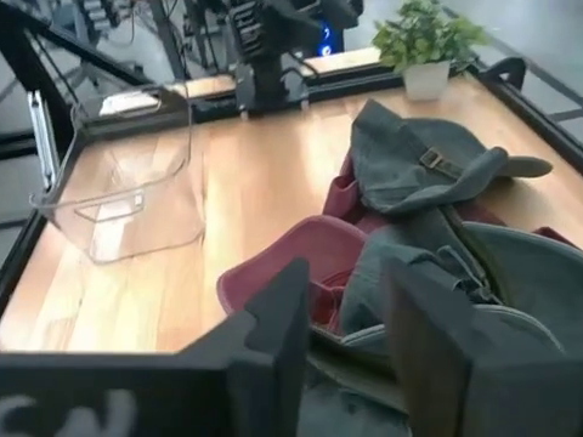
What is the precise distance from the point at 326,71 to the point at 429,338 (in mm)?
751

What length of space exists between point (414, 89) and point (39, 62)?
61.6cm

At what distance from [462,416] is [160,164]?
24.98 inches

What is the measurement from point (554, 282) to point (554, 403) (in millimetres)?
363

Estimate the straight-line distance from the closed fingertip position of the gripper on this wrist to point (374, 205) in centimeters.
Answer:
33.5

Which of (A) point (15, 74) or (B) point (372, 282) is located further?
(A) point (15, 74)

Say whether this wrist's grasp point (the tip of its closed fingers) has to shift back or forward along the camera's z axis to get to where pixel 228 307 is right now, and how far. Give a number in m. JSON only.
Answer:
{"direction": "forward", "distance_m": 0.254}

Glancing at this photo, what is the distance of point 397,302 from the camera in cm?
8.8

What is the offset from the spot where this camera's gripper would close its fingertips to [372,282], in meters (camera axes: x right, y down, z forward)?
(0.057, 0.037, 0.236)

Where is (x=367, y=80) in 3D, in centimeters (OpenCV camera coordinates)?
(13.9, -25.2, 71.3)

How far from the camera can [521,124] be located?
0.57 metres

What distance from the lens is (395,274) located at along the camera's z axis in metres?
0.09

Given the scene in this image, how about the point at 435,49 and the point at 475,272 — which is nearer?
the point at 475,272

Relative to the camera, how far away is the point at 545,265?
34.5 cm

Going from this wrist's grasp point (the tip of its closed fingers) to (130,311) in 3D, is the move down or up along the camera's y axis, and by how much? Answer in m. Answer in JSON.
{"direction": "down", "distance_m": 0.083}

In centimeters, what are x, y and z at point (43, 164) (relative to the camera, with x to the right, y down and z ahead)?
(-40.7, -8.9, 65.5)

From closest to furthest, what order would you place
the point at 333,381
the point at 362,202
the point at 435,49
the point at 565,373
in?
the point at 565,373
the point at 333,381
the point at 362,202
the point at 435,49

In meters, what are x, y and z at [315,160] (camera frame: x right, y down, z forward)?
(0.036, -0.086, 0.585)

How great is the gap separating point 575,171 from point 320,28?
365 millimetres

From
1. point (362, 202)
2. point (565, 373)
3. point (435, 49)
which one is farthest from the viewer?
point (435, 49)

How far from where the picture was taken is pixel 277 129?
663 mm

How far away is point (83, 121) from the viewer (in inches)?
28.69

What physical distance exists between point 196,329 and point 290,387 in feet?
1.14

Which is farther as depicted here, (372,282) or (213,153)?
(213,153)

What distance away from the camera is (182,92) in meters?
0.72

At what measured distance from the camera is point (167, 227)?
0.49 metres

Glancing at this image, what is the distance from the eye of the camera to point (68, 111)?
70.7 centimetres
